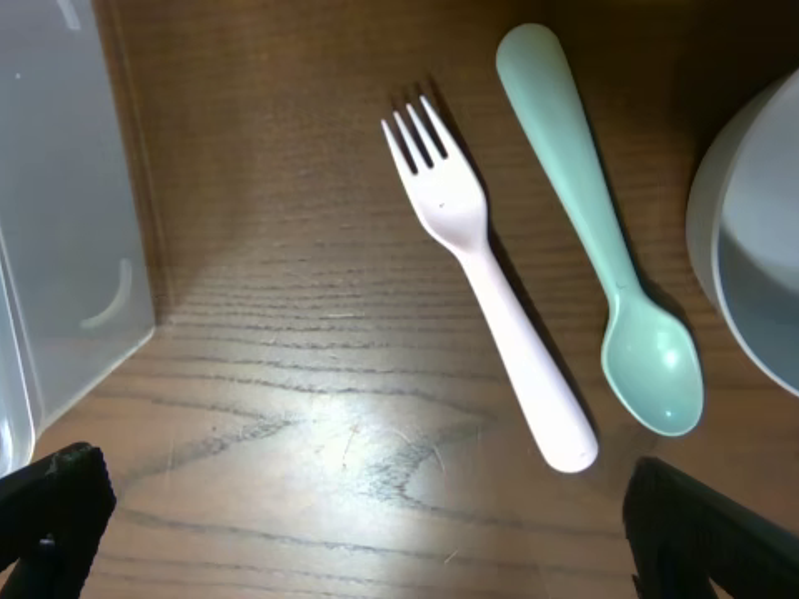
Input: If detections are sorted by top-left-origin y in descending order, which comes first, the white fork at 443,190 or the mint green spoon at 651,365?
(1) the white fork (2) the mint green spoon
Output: (2) the mint green spoon
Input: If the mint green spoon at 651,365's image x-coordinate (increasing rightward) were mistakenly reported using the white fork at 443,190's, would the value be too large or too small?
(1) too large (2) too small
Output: (2) too small
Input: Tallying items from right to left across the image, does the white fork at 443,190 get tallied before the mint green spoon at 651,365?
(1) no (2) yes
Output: (1) no
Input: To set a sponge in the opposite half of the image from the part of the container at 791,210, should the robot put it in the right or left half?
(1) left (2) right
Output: (1) left
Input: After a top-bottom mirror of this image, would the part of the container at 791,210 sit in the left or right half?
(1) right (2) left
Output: (1) right
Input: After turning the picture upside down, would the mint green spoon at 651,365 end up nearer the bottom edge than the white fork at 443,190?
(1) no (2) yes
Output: (1) no
